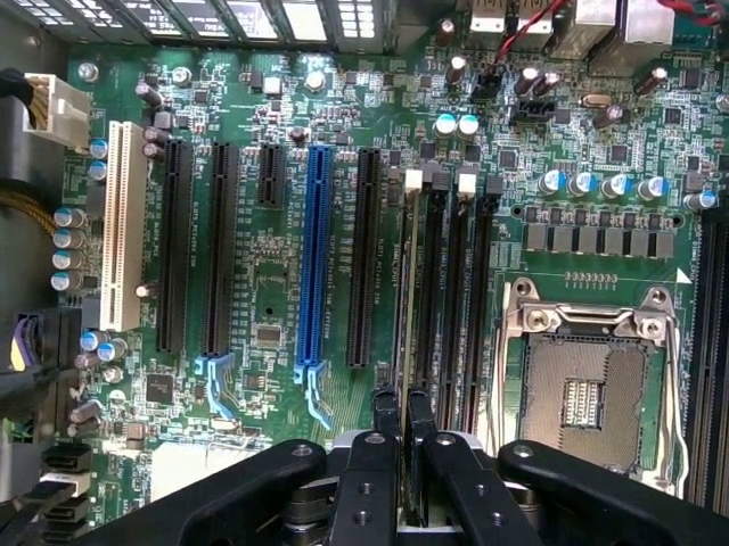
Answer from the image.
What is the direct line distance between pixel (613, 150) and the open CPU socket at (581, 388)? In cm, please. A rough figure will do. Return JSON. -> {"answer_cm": 10}
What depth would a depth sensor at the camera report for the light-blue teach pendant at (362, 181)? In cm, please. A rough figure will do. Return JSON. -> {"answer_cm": null}
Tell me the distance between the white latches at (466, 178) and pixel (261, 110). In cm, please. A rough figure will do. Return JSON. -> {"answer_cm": 9}
